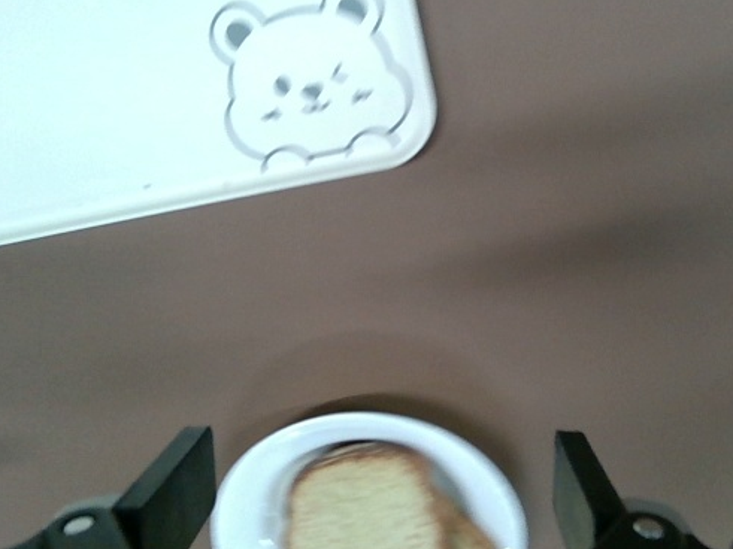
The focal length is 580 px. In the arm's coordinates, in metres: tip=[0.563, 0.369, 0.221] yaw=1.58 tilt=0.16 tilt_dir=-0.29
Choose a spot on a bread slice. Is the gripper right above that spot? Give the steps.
Bread slice: at (366, 512)
Where the gripper would land: (423, 233)
Error right in the picture ≈ -0.039 m
Error up in the picture ≈ -0.182 m
Picture right, in the arm's axes = (cos(yaw), sin(yaw)) = (cos(1.58), sin(1.58)) = (-0.009, 1.000)
Picture up, in the arm's axes = (-sin(yaw), cos(yaw)) = (-1.000, -0.009)
Move = error right × picture right + error up × picture up = -0.039 × (-0.009, 1.000) + (-0.182) × (-1.000, -0.009) = (0.182, -0.037) m
Goal = tip + move = (0.563, 0.369) + (0.182, -0.037) = (0.745, 0.332) m
Length of the move = √(0.182² + (-0.037)²) = 0.186 m
Lined up (within 0.02 m)? 0.186 ≥ 0.02, so no
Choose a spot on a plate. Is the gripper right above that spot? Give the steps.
Plate: at (250, 507)
Where the gripper would land: (423, 233)
Error right in the picture ≈ -0.127 m
Error up in the picture ≈ -0.198 m
Picture right, in the arm's axes = (cos(yaw), sin(yaw)) = (cos(1.58), sin(1.58)) = (-0.009, 1.000)
Picture up, in the arm's axes = (-sin(yaw), cos(yaw)) = (-1.000, -0.009)
Move = error right × picture right + error up × picture up = -0.127 × (-0.009, 1.000) + (-0.198) × (-1.000, -0.009) = (0.199, -0.125) m
Goal = tip + move = (0.563, 0.369) + (0.199, -0.125) = (0.762, 0.244) m
Length of the move = √(0.199² + (-0.125)²) = 0.235 m
Lined up (within 0.02 m)? 0.235 ≥ 0.02, so no
